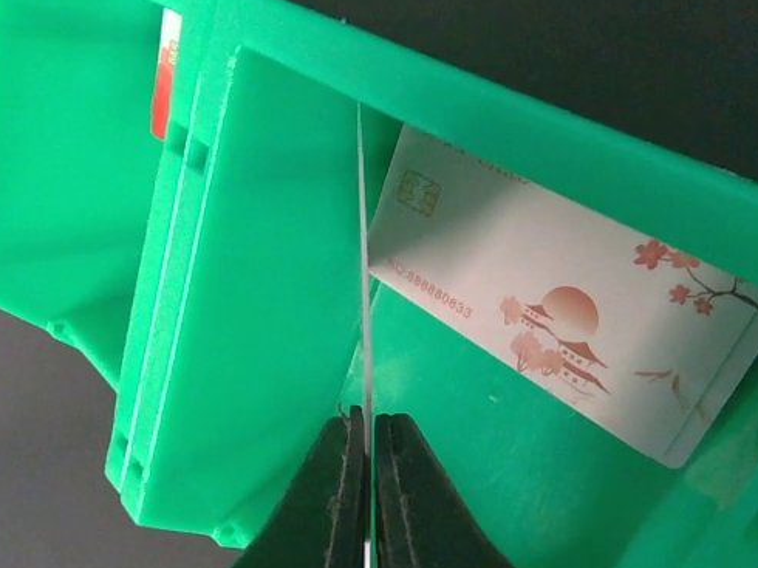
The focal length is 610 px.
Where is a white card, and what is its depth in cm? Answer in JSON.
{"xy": [633, 331], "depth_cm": 11.9}
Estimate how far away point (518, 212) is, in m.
0.131
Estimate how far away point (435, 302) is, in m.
0.148
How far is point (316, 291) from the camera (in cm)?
16.7
